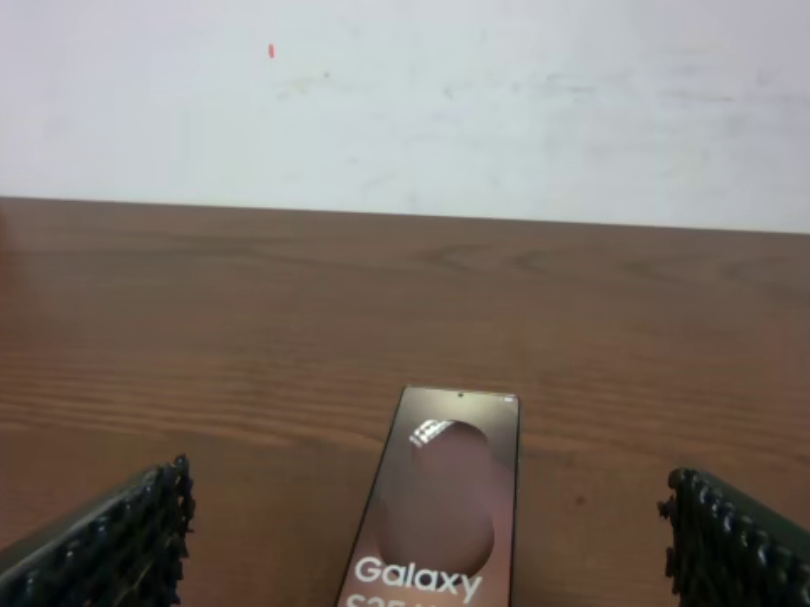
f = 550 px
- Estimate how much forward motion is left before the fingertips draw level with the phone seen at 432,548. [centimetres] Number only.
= 11.1
